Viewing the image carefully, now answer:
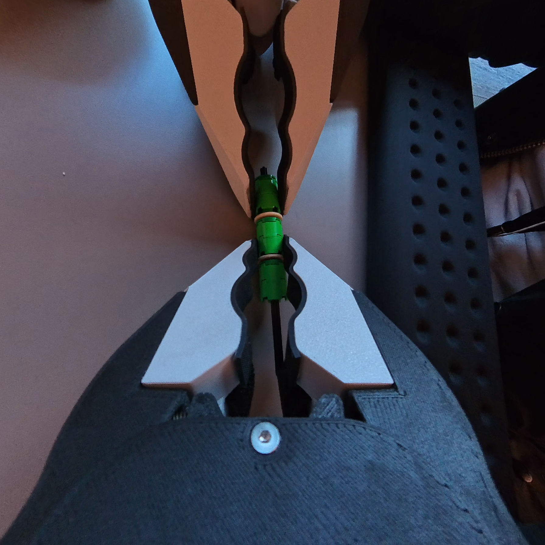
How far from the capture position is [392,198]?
0.17 meters

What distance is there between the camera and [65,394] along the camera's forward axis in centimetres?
11.8

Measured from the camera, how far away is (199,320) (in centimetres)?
8.3

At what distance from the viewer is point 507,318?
208 mm

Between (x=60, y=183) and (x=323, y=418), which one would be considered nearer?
(x=323, y=418)

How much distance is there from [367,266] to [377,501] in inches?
5.76

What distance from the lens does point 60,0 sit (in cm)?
15.4

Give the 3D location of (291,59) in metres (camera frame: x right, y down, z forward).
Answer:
(0.009, -0.099, 0.112)

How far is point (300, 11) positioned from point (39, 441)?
22.3 centimetres

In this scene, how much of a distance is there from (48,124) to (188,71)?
9.4 centimetres

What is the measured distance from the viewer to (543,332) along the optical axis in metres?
0.19

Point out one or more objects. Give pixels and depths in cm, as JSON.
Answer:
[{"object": "thin black axle", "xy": [277, 332], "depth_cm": 14.0}]

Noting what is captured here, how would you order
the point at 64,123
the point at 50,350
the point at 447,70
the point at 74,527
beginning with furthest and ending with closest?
the point at 447,70 → the point at 64,123 → the point at 50,350 → the point at 74,527

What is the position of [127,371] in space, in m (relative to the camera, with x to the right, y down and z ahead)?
(-0.040, 0.027, 0.068)

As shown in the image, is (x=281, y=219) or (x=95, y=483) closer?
(x=95, y=483)

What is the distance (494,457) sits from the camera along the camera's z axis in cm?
14.7

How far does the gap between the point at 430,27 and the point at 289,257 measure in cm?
25.7

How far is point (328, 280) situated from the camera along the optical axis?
4.00 inches
